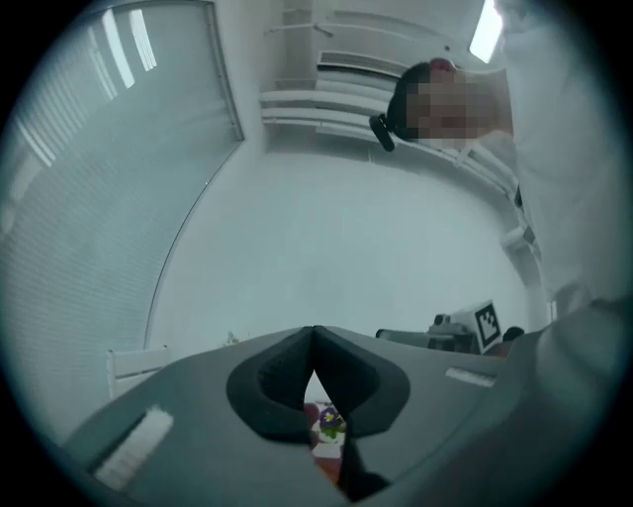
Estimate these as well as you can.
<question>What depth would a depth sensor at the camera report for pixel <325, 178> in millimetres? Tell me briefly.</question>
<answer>It's about 1224 millimeters away.</answer>
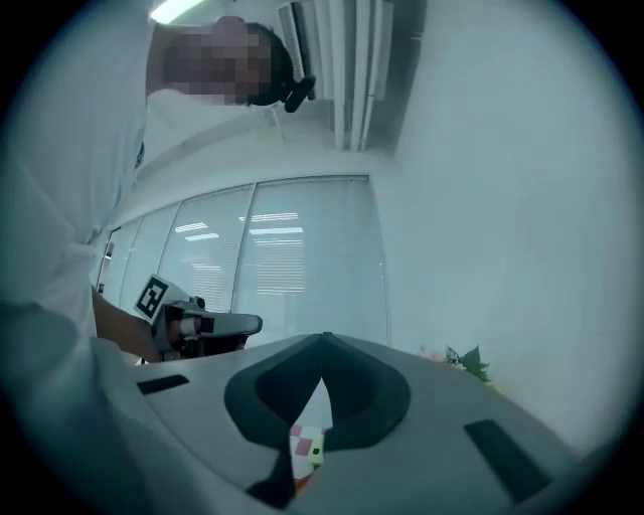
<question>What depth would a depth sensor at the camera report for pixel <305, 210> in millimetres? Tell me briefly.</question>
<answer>It's about 1203 millimeters away.</answer>
